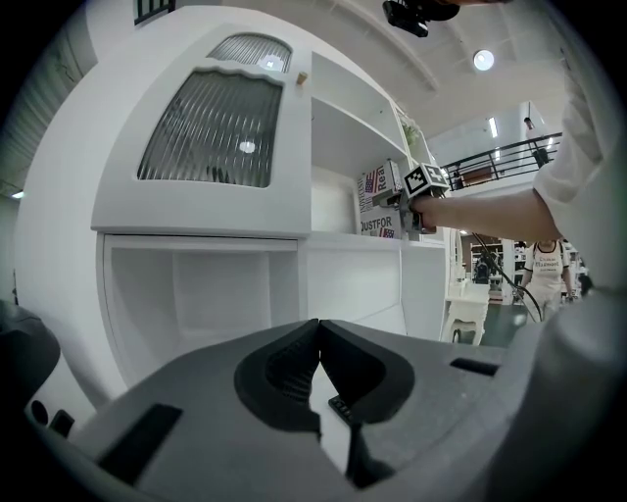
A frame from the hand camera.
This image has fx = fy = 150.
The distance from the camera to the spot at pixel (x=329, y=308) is 51 centimetres.
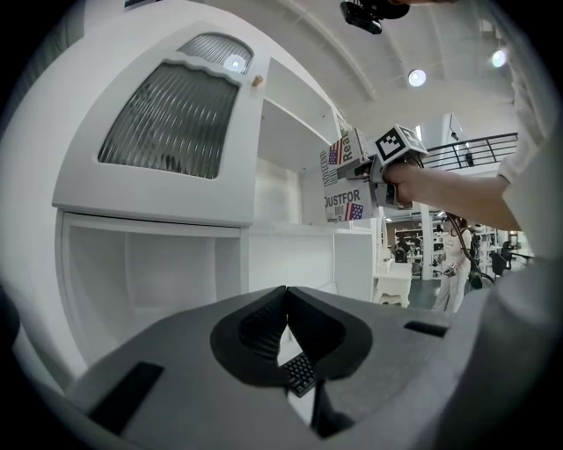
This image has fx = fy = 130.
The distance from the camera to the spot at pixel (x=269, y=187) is 53 centimetres.
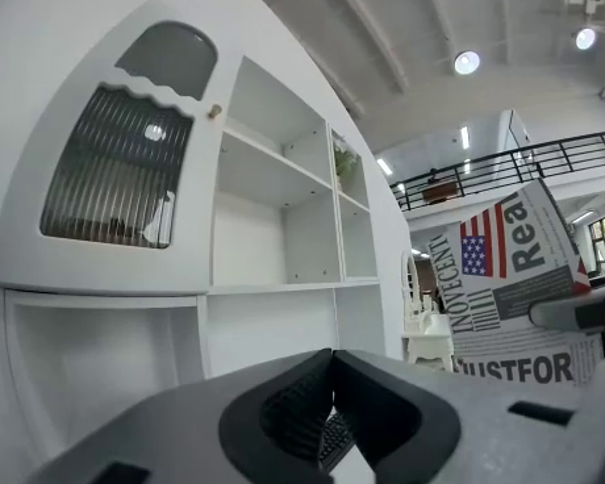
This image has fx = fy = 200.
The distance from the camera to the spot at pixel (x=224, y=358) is 50 centimetres.
